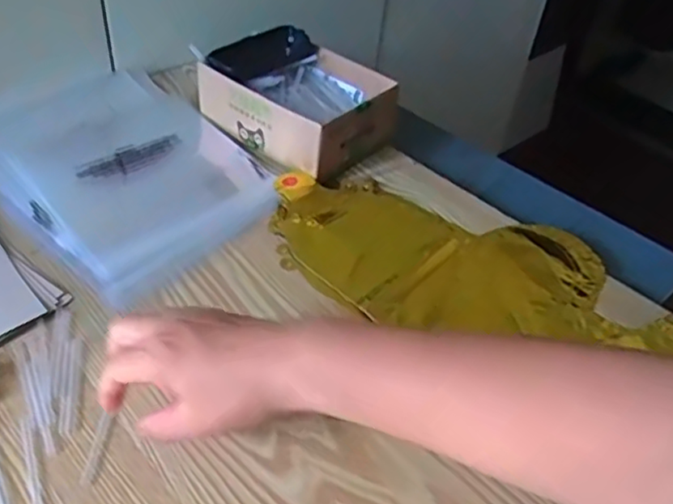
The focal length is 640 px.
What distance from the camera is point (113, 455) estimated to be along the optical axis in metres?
0.412

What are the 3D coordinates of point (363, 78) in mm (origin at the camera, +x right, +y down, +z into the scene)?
(27, -186, 693)

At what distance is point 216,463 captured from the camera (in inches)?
16.35

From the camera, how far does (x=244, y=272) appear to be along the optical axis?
1.813ft

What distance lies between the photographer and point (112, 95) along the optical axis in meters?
0.734

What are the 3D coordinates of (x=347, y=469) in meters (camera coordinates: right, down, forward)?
(0.007, 0.143, 0.424)

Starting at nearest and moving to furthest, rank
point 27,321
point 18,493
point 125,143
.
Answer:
point 18,493 < point 27,321 < point 125,143

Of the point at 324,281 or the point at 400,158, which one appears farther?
the point at 400,158

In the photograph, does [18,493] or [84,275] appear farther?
[84,275]

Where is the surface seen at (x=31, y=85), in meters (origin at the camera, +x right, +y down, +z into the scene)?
(-0.350, -0.192, 0.704)

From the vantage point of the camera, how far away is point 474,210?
64.2cm

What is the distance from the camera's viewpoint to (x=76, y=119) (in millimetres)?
690

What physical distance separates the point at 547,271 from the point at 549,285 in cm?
2.5

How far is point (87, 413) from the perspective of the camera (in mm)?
433

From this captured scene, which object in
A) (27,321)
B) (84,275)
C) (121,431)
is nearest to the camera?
(121,431)

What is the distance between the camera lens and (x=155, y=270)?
1.782 ft

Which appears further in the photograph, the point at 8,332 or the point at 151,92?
the point at 151,92

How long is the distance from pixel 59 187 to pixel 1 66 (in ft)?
0.666

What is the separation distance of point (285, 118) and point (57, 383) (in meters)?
0.320

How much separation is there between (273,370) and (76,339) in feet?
0.703

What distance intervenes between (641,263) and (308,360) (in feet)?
1.441

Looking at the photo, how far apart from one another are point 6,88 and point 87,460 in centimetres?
48.3

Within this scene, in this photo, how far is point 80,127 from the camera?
683 millimetres
